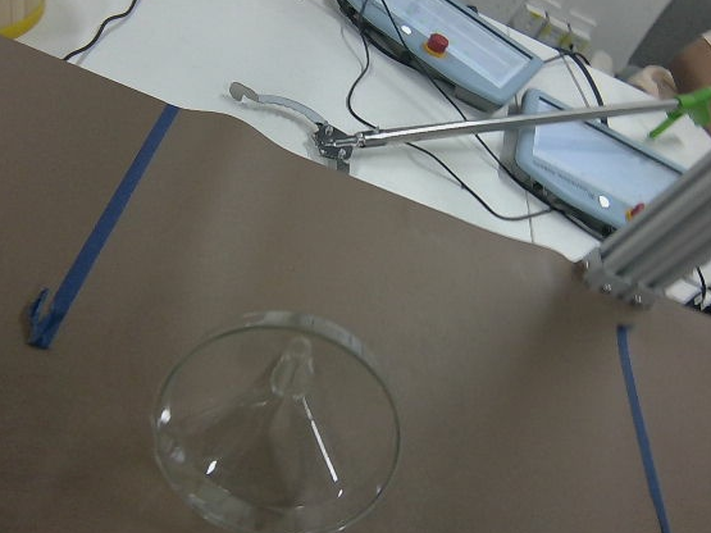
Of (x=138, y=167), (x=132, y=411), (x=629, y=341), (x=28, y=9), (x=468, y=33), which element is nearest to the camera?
(x=132, y=411)

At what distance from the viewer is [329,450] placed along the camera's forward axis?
330mm

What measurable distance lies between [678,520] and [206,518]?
308mm

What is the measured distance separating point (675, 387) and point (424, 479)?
25.5 cm

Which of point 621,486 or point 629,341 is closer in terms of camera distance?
point 621,486

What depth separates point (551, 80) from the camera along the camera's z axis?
988mm

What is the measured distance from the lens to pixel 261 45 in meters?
0.714

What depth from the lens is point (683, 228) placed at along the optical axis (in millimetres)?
450

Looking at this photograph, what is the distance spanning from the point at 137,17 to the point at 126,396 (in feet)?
1.644

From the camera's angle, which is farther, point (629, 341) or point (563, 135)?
point (563, 135)

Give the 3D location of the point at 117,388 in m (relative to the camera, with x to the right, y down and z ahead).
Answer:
(-0.122, 0.063, 0.305)

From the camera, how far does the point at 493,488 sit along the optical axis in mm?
357

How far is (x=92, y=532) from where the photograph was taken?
0.864 ft

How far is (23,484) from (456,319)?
280 mm

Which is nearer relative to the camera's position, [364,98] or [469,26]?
[364,98]

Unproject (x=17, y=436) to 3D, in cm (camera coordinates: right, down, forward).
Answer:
(-15.6, 7.8, 27.3)

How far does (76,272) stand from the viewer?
33.3 centimetres

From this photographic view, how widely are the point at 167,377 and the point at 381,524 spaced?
138 millimetres

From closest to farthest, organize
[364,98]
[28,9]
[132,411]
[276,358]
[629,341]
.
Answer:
[132,411], [276,358], [629,341], [28,9], [364,98]

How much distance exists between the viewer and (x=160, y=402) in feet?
1.013

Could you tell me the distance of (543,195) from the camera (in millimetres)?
763

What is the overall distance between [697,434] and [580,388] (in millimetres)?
104

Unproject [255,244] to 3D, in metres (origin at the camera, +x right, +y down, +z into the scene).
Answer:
(-0.067, -0.015, 0.397)
